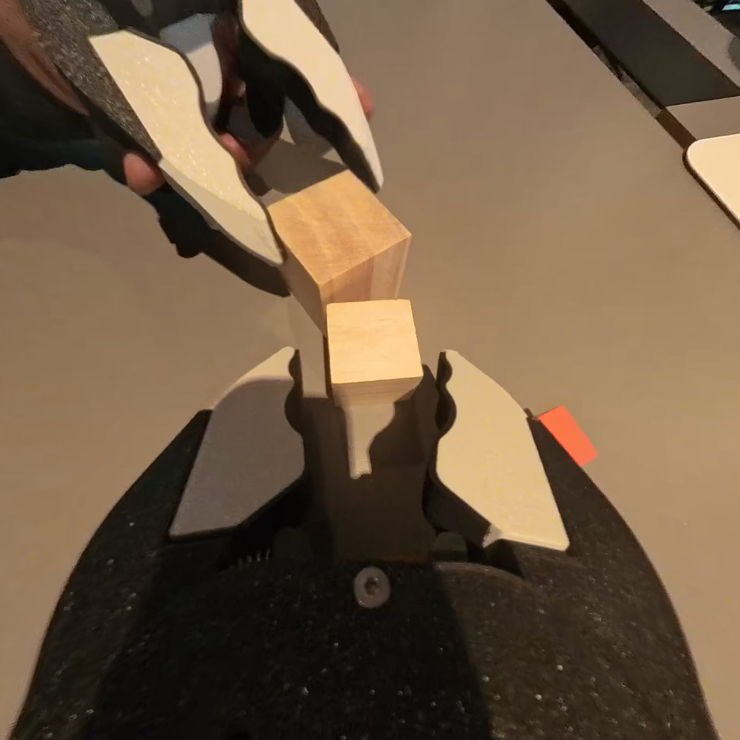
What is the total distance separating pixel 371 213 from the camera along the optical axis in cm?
14.4

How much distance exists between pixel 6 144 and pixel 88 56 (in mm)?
165

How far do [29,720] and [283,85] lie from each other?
205 millimetres

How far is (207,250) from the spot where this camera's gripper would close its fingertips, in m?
0.129

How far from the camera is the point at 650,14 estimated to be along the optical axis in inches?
13.18

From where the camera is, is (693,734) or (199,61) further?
(199,61)

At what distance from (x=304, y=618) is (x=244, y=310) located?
6.47 inches

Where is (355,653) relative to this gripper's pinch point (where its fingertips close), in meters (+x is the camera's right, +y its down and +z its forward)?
(-0.002, 0.049, -0.101)

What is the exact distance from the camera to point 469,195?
22.3 centimetres

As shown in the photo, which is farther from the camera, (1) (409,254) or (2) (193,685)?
(1) (409,254)

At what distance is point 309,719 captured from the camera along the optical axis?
3.7 cm

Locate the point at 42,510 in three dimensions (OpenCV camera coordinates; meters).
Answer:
(-0.145, 0.062, 0.137)

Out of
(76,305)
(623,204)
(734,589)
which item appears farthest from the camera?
(623,204)

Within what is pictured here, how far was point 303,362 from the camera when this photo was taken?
170mm

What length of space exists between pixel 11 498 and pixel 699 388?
1.161 ft

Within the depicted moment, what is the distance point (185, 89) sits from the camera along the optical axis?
0.119 metres

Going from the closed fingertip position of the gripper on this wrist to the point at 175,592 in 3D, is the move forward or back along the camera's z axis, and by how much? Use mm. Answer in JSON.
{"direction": "back", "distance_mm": 92}

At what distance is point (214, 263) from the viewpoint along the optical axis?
7.47 inches

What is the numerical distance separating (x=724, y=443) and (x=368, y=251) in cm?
21.4

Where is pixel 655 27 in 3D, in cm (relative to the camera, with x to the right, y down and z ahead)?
(29.9, -35.8, 32.5)

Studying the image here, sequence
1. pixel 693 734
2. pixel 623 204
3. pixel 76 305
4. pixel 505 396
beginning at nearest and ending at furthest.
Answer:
1. pixel 693 734
2. pixel 505 396
3. pixel 76 305
4. pixel 623 204

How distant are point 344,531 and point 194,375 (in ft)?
0.361

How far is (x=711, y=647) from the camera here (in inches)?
5.24

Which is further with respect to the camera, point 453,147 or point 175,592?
point 453,147

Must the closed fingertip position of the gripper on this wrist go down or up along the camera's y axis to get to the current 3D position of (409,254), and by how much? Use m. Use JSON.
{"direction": "up", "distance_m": 0.064}

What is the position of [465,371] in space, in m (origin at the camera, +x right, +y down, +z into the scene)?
(0.033, 0.001, 0.108)

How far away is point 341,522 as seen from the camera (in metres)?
0.143
